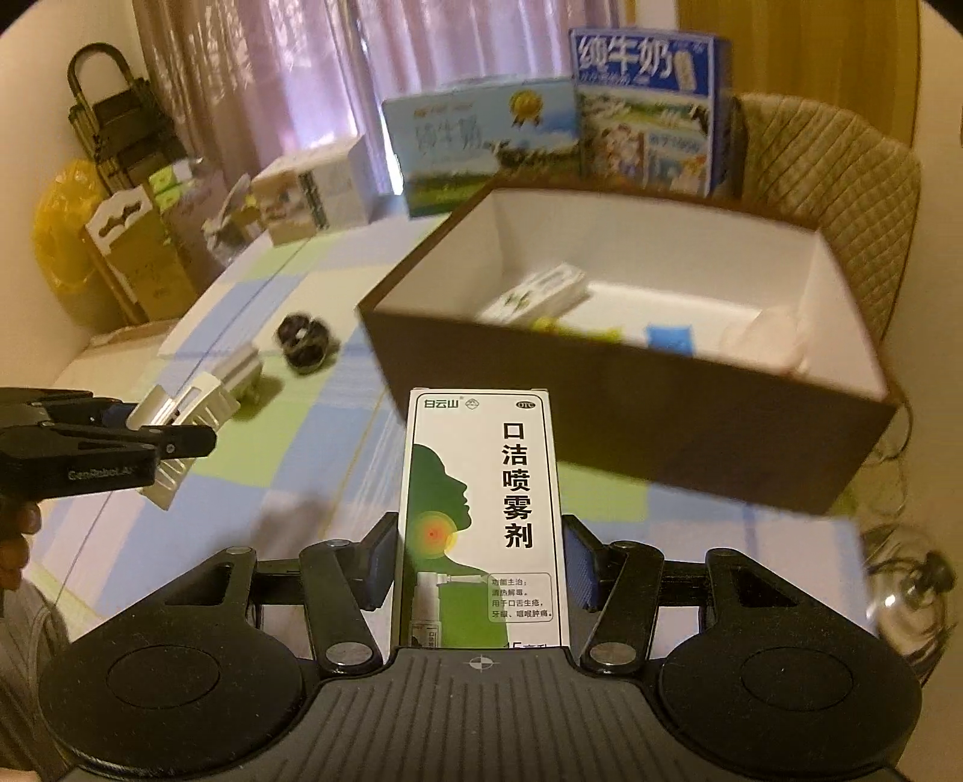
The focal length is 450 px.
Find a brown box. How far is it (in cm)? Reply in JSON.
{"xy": [632, 391], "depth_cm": 24.5}
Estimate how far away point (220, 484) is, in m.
0.36
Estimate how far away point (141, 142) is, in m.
1.25
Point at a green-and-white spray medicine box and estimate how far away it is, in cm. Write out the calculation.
Position in the image: (481, 512)
Opposite edges: (399, 519), (560, 519)
Span in pixels = 560 - 399 = 161 px
Physical span ≈ 4.9 cm
Depth = focal length * physical span / span in pixels = 450 * 4.9 / 161 = 13.7 cm
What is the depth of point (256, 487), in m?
0.35
